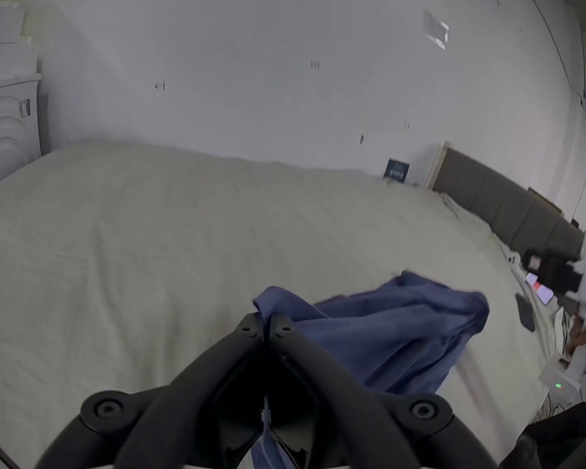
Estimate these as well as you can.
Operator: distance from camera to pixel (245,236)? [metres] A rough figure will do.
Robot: 0.44 m
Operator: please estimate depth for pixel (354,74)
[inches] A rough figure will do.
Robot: 34 in
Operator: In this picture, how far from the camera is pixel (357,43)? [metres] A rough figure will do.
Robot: 0.78 m
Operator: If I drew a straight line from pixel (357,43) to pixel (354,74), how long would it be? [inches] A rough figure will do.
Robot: 6 in
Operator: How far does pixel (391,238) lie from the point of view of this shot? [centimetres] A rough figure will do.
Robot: 60 cm
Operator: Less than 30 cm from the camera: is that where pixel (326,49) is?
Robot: no
